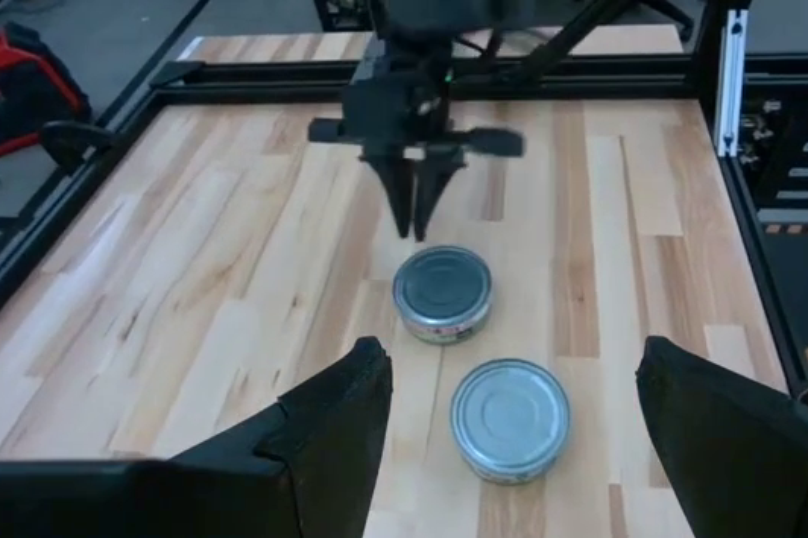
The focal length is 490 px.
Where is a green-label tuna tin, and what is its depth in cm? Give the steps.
Pixel: (441, 286)
Endpoints: (394, 294), (491, 294)
Size in the image = 491 - 394 = 97 px
Actual size ~ 8.3 cm
Depth = focal length * actual size / size in the image = 490 * 8.3 / 97 = 41.9 cm
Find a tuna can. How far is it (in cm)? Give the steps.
Pixel: (509, 408)
Endpoints: (511, 359), (511, 484)
Size in the image = 484 - 359 = 125 px
Actual size ~ 8.8 cm
Depth = focal length * actual size / size in the image = 490 * 8.8 / 125 = 34.5 cm
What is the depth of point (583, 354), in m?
0.416
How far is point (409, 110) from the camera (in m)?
0.348
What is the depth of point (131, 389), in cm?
42.3
